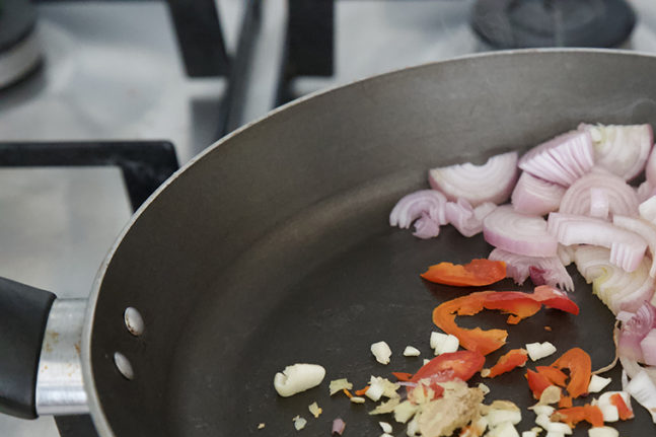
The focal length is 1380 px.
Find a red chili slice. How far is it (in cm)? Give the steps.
Position in the image: (466, 273)
Edge pixels: (421, 275), (505, 271)
Size in pixels = √((505 - 421)² + (275 - 271)²) = 84 px
True size ≈ 2.6 cm
Depth = focal length · true size / size in pixels = 1380 · 2.6 / 84 = 42.7 cm
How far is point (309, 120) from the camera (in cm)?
43.6
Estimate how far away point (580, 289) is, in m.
0.423
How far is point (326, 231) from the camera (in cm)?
43.9
